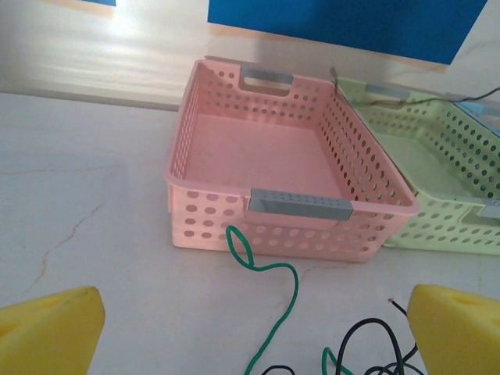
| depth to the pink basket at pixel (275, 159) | 41.4 cm |
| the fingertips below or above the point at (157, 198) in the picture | below |
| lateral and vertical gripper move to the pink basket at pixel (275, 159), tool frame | 3.0 cm right, 7.4 cm down |
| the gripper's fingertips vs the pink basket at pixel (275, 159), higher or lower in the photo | lower |
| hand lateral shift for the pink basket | 3.0 cm right |
